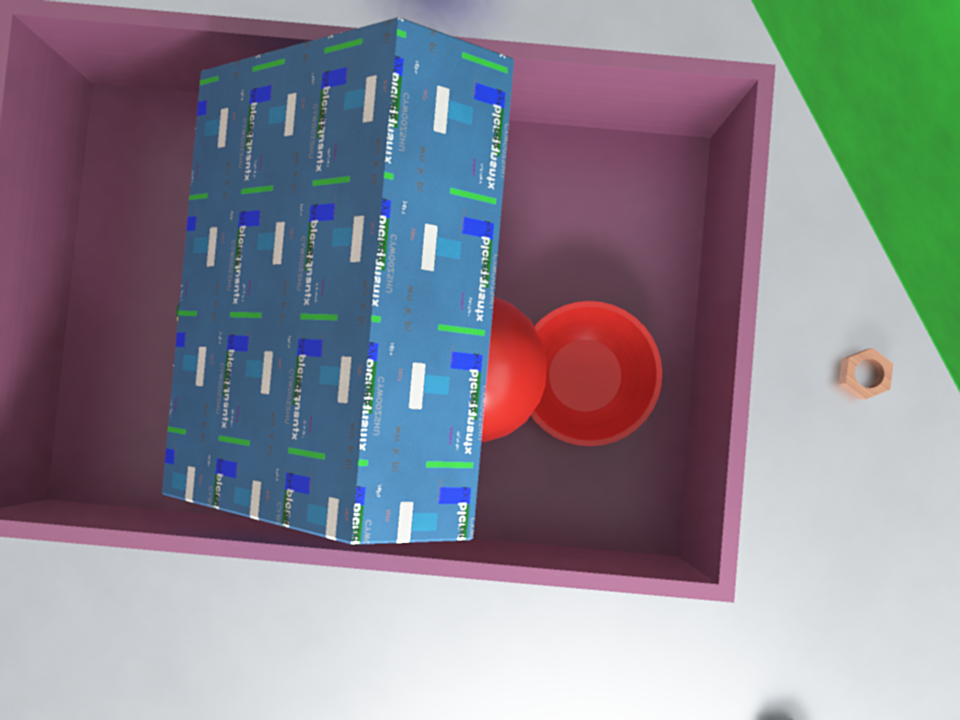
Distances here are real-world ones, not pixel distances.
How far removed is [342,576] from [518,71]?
30.0 cm

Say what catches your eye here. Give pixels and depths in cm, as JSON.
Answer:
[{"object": "box", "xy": [341, 285], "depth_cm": 46.6}]

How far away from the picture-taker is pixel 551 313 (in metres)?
0.646

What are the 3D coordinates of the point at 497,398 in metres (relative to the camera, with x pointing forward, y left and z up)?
(0.578, -0.009, -0.019)

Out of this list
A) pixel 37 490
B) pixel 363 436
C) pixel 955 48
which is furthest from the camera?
pixel 955 48

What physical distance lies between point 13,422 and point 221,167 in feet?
0.619

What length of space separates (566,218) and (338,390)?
0.260 m

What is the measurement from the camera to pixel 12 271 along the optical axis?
594mm

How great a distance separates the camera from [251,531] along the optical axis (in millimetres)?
600

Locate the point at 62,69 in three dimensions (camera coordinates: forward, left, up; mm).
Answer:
(636, 228, 159)

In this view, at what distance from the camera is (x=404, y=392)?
0.463m

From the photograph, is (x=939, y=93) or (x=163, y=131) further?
(x=939, y=93)

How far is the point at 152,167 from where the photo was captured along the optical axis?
68.1 cm

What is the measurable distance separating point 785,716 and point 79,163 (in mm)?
517

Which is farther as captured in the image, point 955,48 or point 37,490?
point 955,48

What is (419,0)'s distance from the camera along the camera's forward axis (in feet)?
2.262

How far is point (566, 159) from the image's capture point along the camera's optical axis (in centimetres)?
68.1

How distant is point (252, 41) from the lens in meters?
0.577
